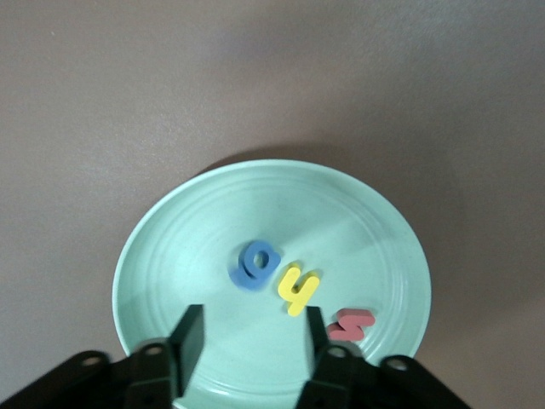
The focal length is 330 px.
Should you shift left or right to be lined up with the green plate seen at column 170, row 247? left
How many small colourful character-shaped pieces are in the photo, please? There are three small character-shaped pieces.
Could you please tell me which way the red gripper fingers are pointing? The gripper fingers are black, pointing upward.
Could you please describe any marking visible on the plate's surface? The plate has faint concentric rings on its surface.
